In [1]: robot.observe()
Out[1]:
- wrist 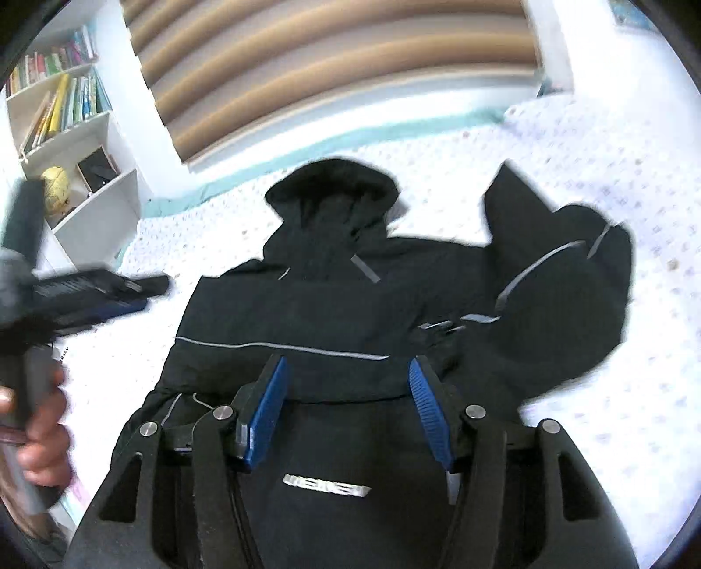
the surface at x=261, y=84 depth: 64.4 centimetres
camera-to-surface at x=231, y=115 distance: 71.9 centimetres
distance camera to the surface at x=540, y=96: 54.0 centimetres
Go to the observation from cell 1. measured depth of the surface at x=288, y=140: 78.9 centimetres
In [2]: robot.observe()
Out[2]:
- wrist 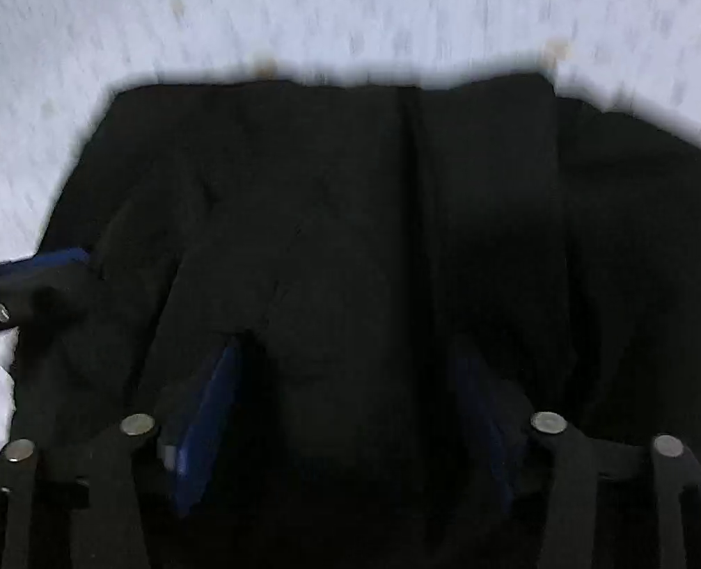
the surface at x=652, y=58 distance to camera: 17.6 centimetres
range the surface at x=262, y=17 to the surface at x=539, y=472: 34.4 centimetres
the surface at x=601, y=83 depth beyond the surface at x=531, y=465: 11.2 centimetres
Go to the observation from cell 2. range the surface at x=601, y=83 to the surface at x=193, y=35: 32.3 centimetres
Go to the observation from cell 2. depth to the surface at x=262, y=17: 28.6 centimetres
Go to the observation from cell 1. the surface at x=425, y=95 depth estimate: 64.0 centimetres
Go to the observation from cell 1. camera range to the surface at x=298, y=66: 60.3 centimetres
